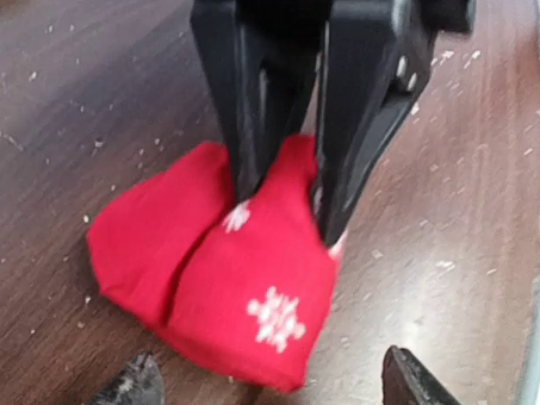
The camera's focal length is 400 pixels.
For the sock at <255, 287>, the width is 4.3 centimetres.
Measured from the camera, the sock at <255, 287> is 10.7 centimetres away.
